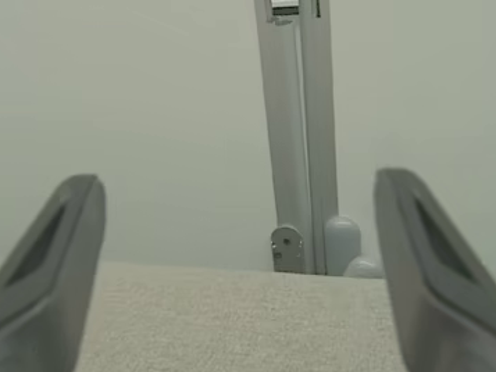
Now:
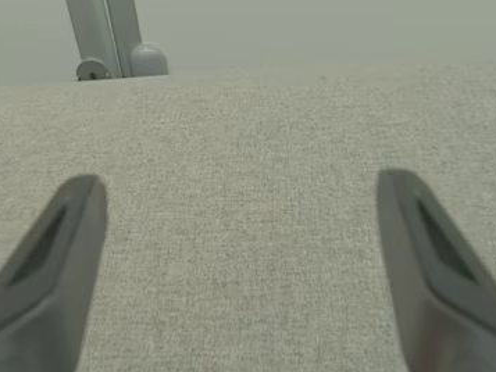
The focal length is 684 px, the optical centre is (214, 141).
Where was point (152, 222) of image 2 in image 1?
out of view
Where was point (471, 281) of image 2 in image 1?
on the gripper
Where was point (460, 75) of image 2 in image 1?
out of view
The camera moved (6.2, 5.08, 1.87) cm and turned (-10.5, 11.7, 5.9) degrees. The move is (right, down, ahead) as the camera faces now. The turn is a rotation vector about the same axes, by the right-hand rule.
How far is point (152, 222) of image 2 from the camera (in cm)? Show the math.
Same point in image 1: out of view, so can't triangulate
Depth ≈ 28.7 cm
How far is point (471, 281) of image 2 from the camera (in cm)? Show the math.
Same point in image 1: it moves with the camera, so can't triangulate
Depth ≈ 8.4 cm
